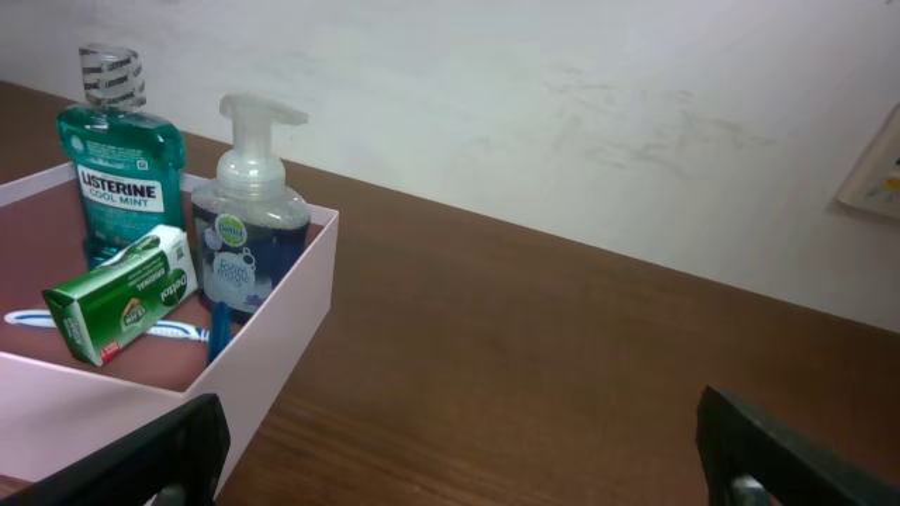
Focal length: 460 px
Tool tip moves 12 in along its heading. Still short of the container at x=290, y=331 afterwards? No
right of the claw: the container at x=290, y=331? No
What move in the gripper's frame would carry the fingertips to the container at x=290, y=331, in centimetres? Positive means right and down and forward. [-10.0, 9.6, 17.1]
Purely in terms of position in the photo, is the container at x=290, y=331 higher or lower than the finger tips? Higher
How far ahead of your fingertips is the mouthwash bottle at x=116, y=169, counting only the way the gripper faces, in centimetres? 22.8
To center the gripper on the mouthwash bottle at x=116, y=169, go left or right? left
